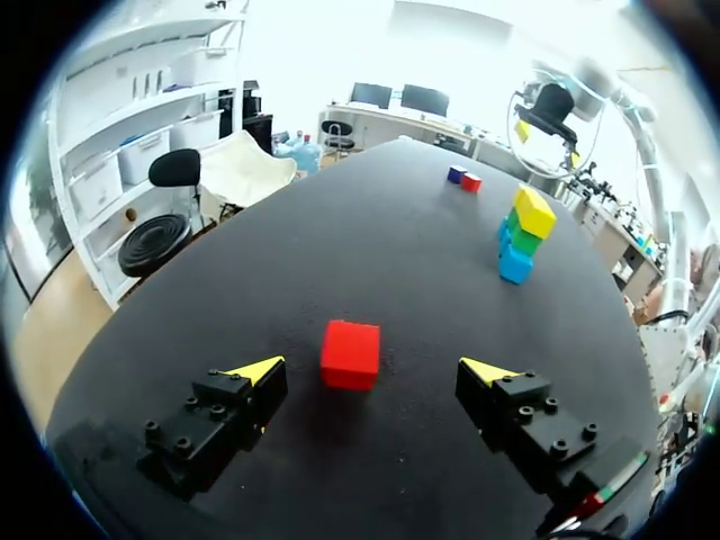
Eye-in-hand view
(1) Measure how much further back the surface at (341, 107) is relative to the surface at (232, 295).
a) 210 cm
b) 401 cm
Solution: a
(2) Measure how much further back the surface at (307, 124) is relative to the surface at (326, 378).
a) 222 cm
b) 464 cm
c) 106 cm
d) 970 cm
Solution: a
(3) Measure how much further back the surface at (219, 167) is relative to the surface at (186, 160).
a) 49 cm
b) 98 cm
c) 197 cm
Solution: a
(4) How far from the camera would you say the surface at (470, 318) is?
a) 10 cm
b) 5 cm
c) 19 cm
d) 3 cm
Solution: c
(5) What is the direct line distance between the surface at (470, 318) and the surface at (219, 167)?
a) 143 cm
b) 249 cm
Solution: a
(6) I'd like to know the distance between the surface at (307, 124) and the surface at (326, 378).
a) 169 cm
b) 96 cm
c) 299 cm
Solution: c
(7) If you stretched a string from the surface at (341, 107) straight to the surface at (186, 160), how long would it be?
a) 234 cm
b) 457 cm
c) 61 cm
d) 120 cm
Solution: a
